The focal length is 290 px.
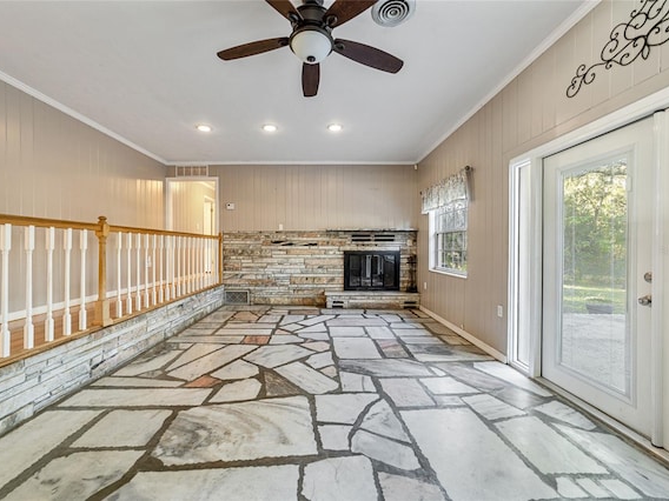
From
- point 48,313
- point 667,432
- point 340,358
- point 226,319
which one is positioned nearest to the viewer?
point 667,432

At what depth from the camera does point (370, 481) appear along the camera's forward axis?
135cm

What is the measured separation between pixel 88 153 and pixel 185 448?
3.84 meters

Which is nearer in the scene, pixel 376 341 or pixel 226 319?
pixel 376 341

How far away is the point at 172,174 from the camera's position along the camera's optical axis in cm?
532

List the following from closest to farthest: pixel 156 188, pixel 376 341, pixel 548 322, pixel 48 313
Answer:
pixel 48 313, pixel 548 322, pixel 376 341, pixel 156 188

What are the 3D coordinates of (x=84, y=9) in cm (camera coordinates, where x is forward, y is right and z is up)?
(185, -164, 158)

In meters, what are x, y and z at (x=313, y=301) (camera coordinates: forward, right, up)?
(5.41, -0.40, -0.95)

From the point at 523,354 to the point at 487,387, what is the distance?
0.63 m

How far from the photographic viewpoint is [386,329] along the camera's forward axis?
12.5ft

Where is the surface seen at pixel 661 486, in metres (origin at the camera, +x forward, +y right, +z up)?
(1.38, 1.49, -1.08)

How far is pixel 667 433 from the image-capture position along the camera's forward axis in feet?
5.18

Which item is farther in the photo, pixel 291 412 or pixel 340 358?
pixel 340 358

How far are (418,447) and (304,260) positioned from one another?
4.07 m

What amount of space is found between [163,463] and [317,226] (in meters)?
4.32

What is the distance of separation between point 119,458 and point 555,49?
3783 mm

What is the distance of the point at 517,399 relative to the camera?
7.02ft

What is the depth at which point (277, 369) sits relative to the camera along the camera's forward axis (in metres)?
2.54

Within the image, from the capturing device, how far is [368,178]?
547 centimetres

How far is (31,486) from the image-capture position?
4.16 ft

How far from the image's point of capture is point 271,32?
2138mm

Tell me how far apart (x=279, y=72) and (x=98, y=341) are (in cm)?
276

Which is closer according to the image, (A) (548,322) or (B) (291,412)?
(B) (291,412)
